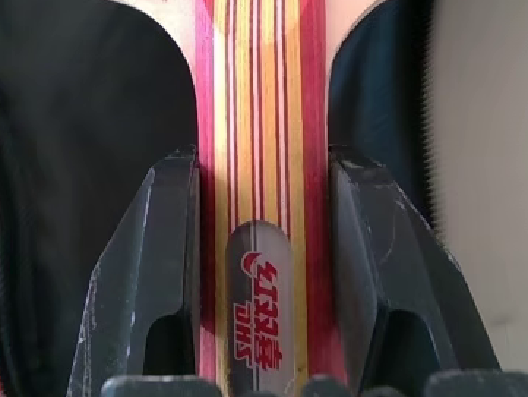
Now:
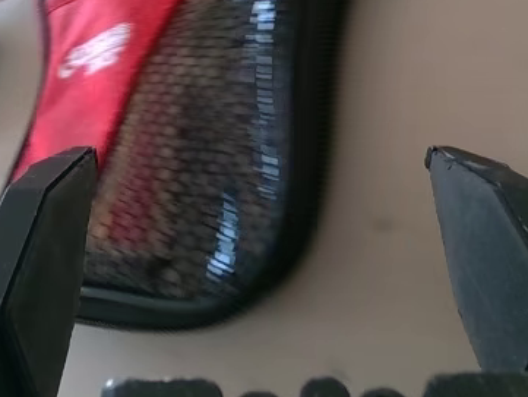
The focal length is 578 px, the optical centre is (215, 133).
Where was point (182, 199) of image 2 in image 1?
hidden
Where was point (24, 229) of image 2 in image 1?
on the gripper
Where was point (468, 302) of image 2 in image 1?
on the gripper
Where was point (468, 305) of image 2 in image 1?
on the gripper
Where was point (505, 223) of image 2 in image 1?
on the gripper
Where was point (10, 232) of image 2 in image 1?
on the gripper
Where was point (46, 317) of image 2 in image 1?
on the gripper
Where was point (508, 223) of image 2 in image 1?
on the gripper
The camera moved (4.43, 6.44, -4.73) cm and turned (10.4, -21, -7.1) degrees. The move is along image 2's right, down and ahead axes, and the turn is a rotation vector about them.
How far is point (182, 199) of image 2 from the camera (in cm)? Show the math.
Match in image 1: hidden, so can't triangulate
Depth ≈ 16.3 cm
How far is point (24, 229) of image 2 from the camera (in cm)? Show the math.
Match in image 1: it moves with the camera, so can't triangulate
Depth ≈ 8.9 cm
